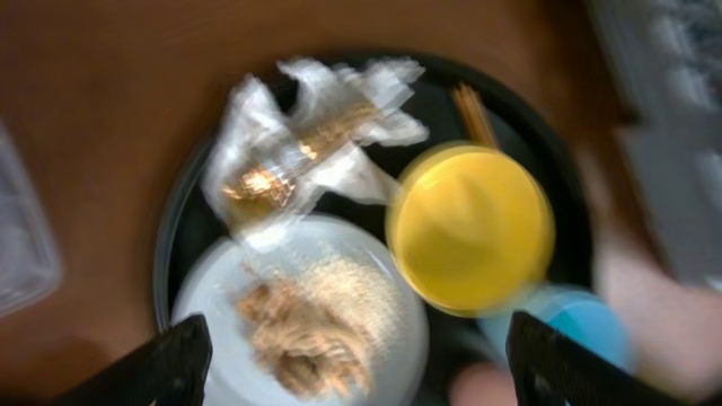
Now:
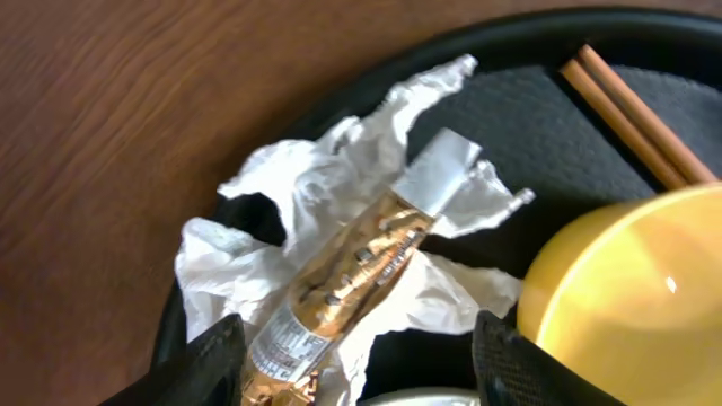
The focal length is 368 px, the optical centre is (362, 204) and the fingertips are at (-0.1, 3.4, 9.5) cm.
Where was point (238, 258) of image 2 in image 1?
[272, 111]
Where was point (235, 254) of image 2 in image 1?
[271, 108]
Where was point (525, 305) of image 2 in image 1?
[393, 195]
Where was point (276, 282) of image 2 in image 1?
[286, 128]
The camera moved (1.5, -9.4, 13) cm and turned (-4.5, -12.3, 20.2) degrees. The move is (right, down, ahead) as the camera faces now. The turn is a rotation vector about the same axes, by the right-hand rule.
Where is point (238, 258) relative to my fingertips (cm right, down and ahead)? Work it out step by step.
Same point in image 1: (272, 111)
Lens distortion: small
Corrected for the turn = (272, 111) rotated by (4.5, 12.3, -20.2) degrees = (319, 107)
Shift in y = 107 - 258 = -151 px
Pixels from centre = 107 - 204 = -97 px
Depth = (focal length * move down - pixels from centre * move ahead) / shift = (368 * (-9.4) - (-97) * 13) / (-151) = (-3459.2 - (-1261)) / (-151) = -2198.2 / (-151) = 14.6 cm
Right of the camera = (x - centre x) * depth / focal length = (238 - 362) * 14.6 / 368 = -4.9 cm
Down from the camera = (y - centre y) * depth / focal length = (258 - 204) * 14.6 / 368 = 2.1 cm
From the fingertips = (right, down, depth) - fingertips = (-4.9, 2.1, 14.6) - (-0.1, 3.4, 9.5) = (-4.8, -1.3, 5.1) cm
Between the fingers? no
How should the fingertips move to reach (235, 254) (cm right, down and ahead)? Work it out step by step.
Same point in image 1: (271, 108)
Lens distortion: small
Corrected for the turn = (271, 108) rotated by (4.5, 12.3, -20.2) degrees = (318, 105)
Shift in y = 105 - 254 = -149 px
Pixels from centre = 105 - 204 = -99 px
Depth = (focal length * move down - pixels from centre * move ahead) / shift = (368 * (-9.4) - (-99) * 13) / (-149) = (-3459.2 - (-1287)) / (-149) = -2172.2 / (-149) = 14.6 cm
Right of the camera = (x - centre x) * depth / focal length = (235 - 362) * 14.6 / 368 = -5.0 cm
Down from the camera = (y - centre y) * depth / focal length = (254 - 204) * 14.6 / 368 = 2.0 cm
From the fingertips = (right, down, depth) - fingertips = (-5.0, 2.0, 14.6) - (-0.1, 3.4, 9.5) = (-4.9, -1.4, 5.1) cm
Between the fingers? no
